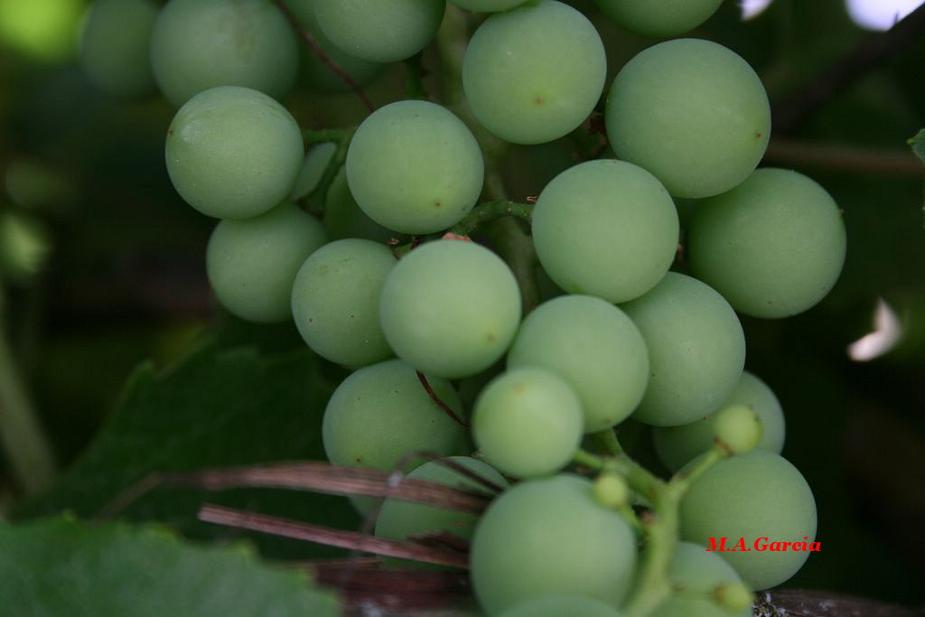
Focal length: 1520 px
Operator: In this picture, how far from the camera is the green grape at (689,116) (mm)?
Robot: 144 mm.
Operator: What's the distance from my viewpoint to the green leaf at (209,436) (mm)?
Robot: 187 mm.
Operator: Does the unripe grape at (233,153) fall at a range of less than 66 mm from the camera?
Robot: No.
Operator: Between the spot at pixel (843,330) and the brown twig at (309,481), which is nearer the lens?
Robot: The brown twig at (309,481).
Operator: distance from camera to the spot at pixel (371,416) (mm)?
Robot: 144 mm.
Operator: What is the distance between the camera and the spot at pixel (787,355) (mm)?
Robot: 225 mm.
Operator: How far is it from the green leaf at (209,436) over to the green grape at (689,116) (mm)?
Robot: 76 mm.
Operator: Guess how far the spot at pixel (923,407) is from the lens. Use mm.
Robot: 232 mm.
